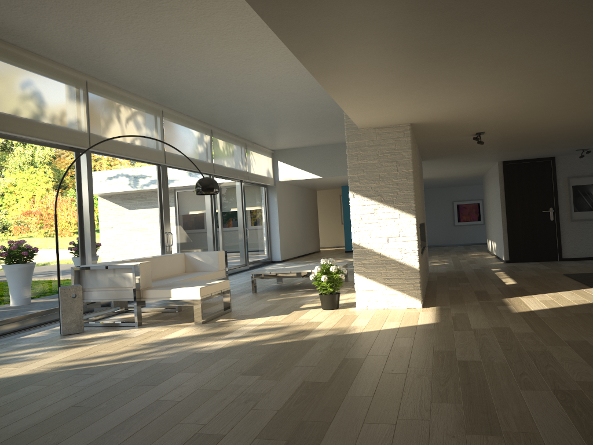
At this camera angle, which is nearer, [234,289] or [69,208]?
[69,208]

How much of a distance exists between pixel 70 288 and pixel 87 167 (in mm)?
2022

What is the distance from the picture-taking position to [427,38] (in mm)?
2920

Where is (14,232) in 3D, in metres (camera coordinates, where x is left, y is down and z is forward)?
(3.04, 0.18, 5.54)

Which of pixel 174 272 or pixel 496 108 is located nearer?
pixel 496 108

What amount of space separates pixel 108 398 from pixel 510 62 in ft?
10.9

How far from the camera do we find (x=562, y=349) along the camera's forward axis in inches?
136

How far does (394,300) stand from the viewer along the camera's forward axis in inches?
215

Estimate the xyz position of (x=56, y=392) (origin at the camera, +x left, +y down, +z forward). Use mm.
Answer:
(1481, 1089, 3167)

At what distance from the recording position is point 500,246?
10.5 m

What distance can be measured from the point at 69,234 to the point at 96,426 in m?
4.30

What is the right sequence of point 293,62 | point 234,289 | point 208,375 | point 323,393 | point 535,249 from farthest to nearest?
point 535,249, point 234,289, point 293,62, point 208,375, point 323,393

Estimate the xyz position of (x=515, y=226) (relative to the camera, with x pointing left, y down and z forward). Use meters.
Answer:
(-4.19, 0.20, 9.81)

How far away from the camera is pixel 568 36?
302cm

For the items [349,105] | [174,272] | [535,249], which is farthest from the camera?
[535,249]

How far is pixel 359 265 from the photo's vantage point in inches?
218

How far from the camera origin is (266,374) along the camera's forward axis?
3281 mm

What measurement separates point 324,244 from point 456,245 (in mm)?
5803

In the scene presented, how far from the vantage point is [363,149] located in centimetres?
555

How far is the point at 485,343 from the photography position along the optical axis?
3.73m

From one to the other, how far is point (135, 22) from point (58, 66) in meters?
1.58

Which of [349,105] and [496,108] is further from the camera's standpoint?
[496,108]

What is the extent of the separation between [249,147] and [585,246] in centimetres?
736
